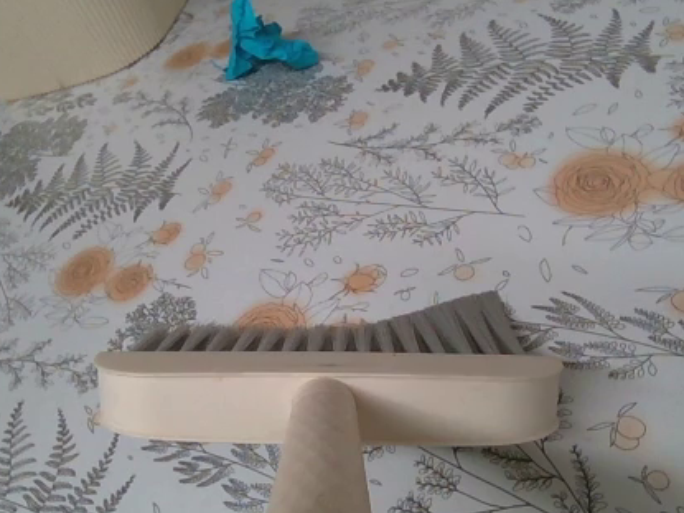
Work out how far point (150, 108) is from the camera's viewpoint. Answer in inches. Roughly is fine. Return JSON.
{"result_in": 20}
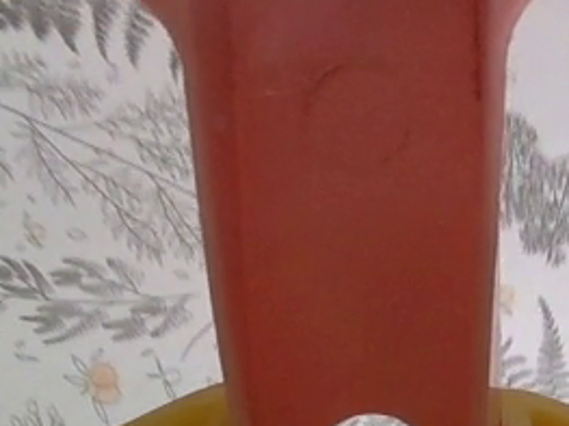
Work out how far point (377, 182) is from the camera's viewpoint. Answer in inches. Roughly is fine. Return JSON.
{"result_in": 3}
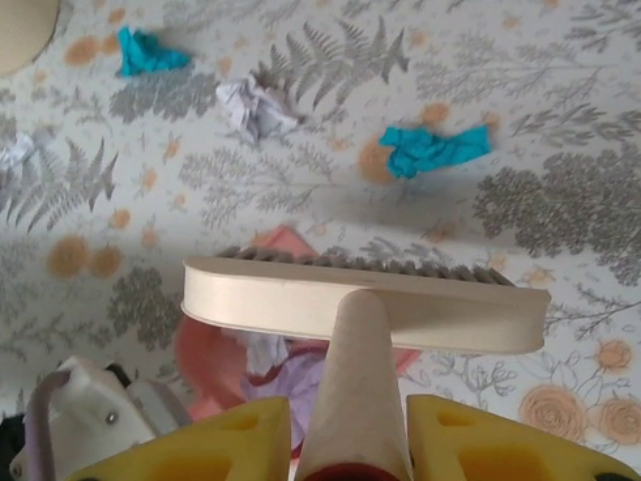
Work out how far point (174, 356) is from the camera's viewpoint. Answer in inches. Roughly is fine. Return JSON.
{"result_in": 16}
